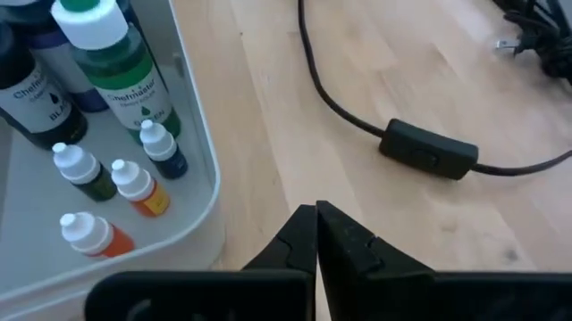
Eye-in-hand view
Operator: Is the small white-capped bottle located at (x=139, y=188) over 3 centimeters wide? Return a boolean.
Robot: false
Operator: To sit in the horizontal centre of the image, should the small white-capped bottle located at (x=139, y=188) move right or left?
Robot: right
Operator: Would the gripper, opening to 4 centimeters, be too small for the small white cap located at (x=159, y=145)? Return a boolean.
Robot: false
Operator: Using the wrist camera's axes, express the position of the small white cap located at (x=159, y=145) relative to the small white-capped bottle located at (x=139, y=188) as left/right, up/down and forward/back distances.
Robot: right: 0.6 centimeters; up: 2.3 centimeters; forward: 1.0 centimeters
